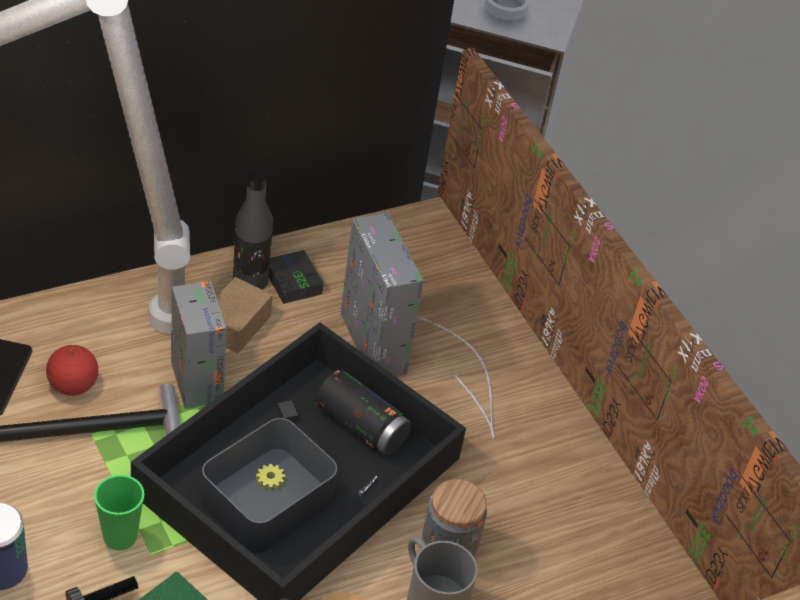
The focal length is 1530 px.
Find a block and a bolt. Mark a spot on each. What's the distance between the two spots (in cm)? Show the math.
Block: at (287, 411), depth ≈ 236.1 cm
Bolt: at (105, 592), depth ≈ 208.7 cm
Offset in the image plane ≈ 32.1 cm
Depth offset = 236.1 − 208.7 = 27.4 cm
Straight-line distance = √(offset in the image plane² + depth offset²) = √(32.1² + 27.4²) = 42.2 cm
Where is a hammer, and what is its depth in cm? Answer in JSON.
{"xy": [101, 422], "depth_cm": 229.8}
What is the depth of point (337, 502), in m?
2.271
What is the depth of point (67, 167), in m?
2.473
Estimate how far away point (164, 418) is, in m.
2.321
